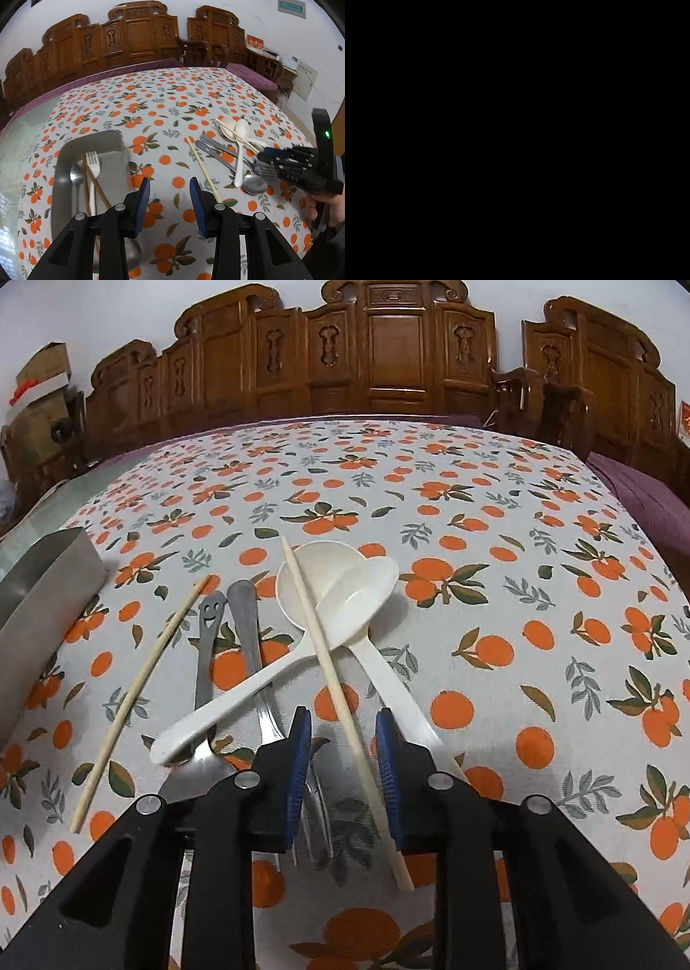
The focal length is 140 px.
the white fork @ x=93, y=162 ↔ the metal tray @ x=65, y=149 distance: 5.9 centimeters
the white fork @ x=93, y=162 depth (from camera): 21.3 centimeters
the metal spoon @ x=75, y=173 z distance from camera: 19.8 centimeters
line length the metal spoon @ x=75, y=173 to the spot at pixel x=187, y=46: 106.9 centimeters
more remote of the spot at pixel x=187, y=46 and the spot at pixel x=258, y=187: the spot at pixel x=187, y=46
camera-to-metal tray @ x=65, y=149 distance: 18.9 centimeters
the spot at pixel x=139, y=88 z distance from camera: 43.9 centimeters
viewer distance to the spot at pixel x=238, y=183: 20.1 centimeters
